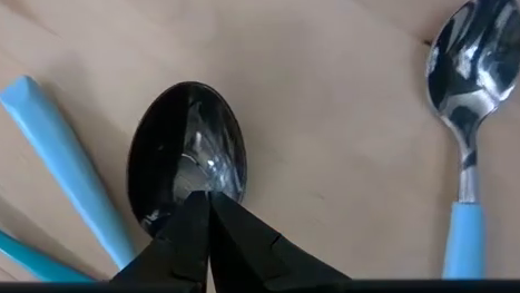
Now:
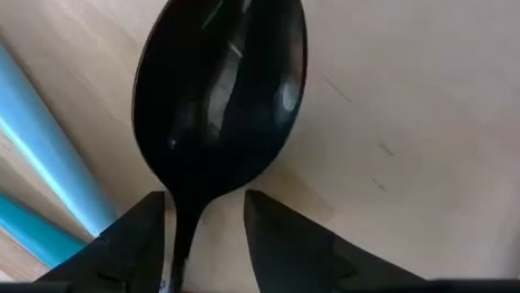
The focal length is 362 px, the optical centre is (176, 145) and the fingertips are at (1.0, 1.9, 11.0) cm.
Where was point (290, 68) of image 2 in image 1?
[231, 157]
